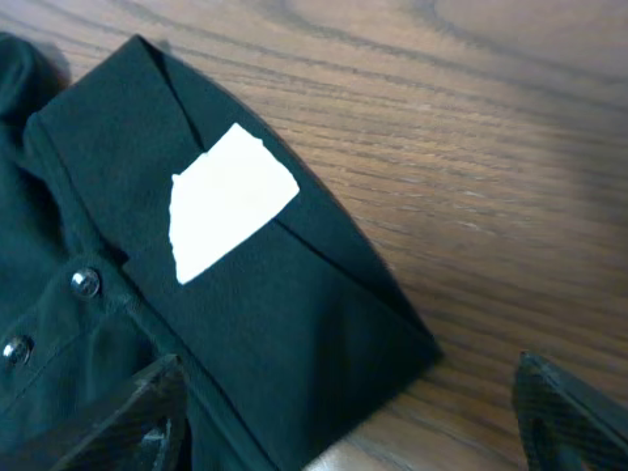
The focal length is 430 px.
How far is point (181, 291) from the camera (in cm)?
15.6
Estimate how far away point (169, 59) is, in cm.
21.0
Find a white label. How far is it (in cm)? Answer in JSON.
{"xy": [236, 187], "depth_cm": 17.0}
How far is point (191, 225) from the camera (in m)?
0.167
